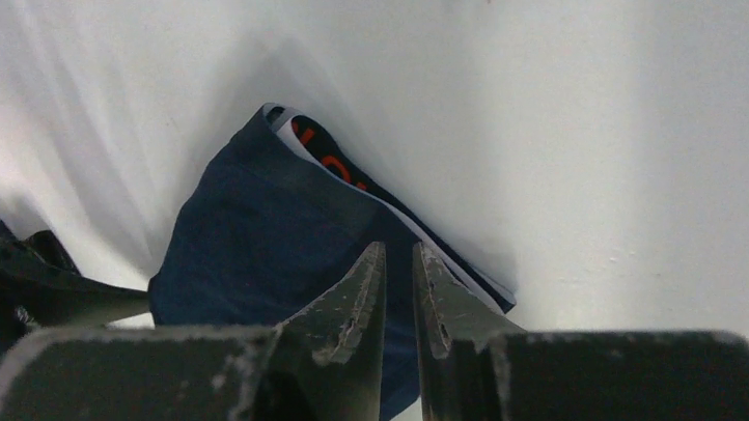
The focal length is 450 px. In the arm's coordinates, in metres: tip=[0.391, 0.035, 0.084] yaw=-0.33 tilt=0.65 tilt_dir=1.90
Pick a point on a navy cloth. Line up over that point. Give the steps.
Navy cloth: at (276, 227)
Where the gripper would land: (463, 184)
Error right in the picture ≈ -0.095 m
Error up in the picture ≈ -0.031 m
Picture right, in the arm's axes = (cos(yaw), sin(yaw)) = (cos(-0.33), sin(-0.33)) = (0.946, -0.324)
Picture up, in the arm's axes = (-sin(yaw), cos(yaw)) = (0.324, 0.946)
Move = error right × picture right + error up × picture up = -0.095 × (0.946, -0.324) + (-0.031) × (0.324, 0.946) = (-0.100, 0.001) m
Goal = tip + move = (0.391, 0.035) + (-0.100, 0.001) = (0.291, 0.036) m
Distance to move = √((-0.100)² + 0.001²) = 0.100 m
Lined up before moving (within 0.02 m)? 0.100 ≥ 0.02, so no
